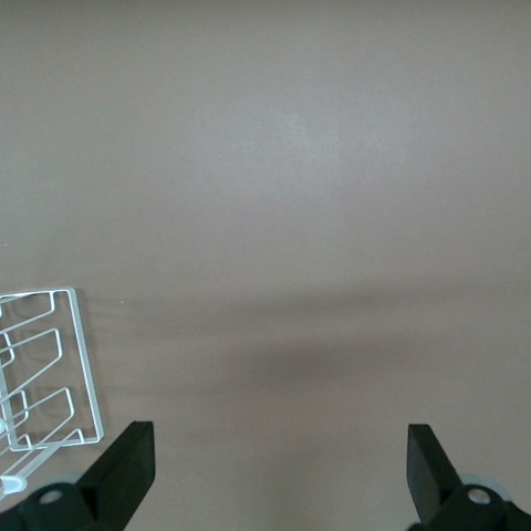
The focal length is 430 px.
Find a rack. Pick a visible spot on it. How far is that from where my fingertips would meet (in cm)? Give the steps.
Where the fingertips would meet: pixel (282, 432), depth: about 16.4 cm
Rack: pixel (35, 371), depth: about 60.5 cm
Ahead = object depth - fingertip depth = 60.5 - 16.4 = 44.1 cm
Right of the fingertips: about -37.9 cm
Down from the fingertips: about 8.1 cm
Straight-line distance = sqrt(ahead^2 + right^2 + down^2) = sqrt(44.1^2 + (-37.9)^2 + 8.1^2) = 58.7 cm
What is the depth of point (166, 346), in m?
0.596
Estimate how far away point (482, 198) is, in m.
0.552
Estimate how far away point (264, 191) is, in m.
0.558
